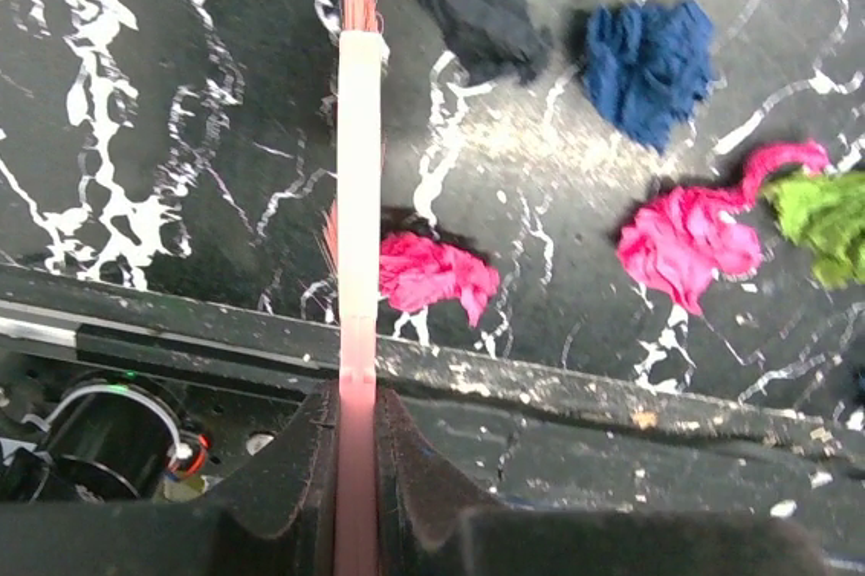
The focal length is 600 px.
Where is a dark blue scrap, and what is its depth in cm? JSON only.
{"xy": [648, 67], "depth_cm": 20.2}
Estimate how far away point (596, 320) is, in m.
0.280
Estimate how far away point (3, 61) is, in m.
0.233
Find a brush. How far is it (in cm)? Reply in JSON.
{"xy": [353, 220], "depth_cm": 13.2}
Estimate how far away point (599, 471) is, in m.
0.337
